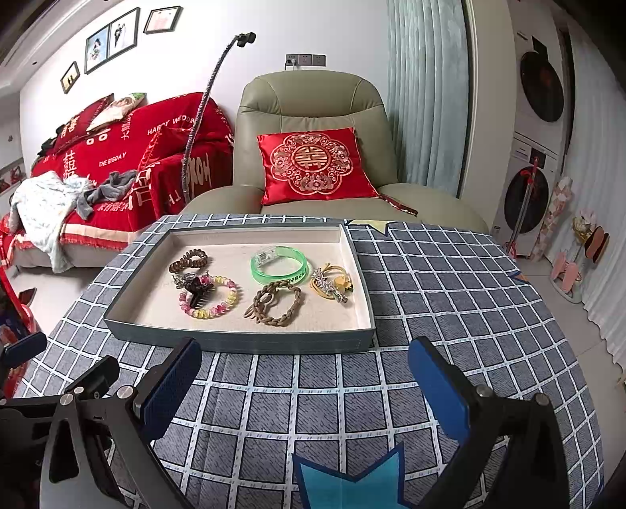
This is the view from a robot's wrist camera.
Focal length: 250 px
From the viewpoint, the gold-and-silver ornament at x=332, y=282 is farther than the shallow grey-green tray at x=239, y=342 by approximately 101 millimeters.
Out of the beige armchair at x=311, y=117 and the red cushion at x=314, y=167, the one further from the camera is the beige armchair.
The distance from the camera to pixel x=268, y=371 is 202 millimeters.
From the look of it, pixel x=386, y=152 is 1069 millimeters from the camera.
Looking through the camera, pixel x=138, y=239 is about 402 millimeters away.
Pixel x=143, y=208 sits 773 millimeters from the camera.
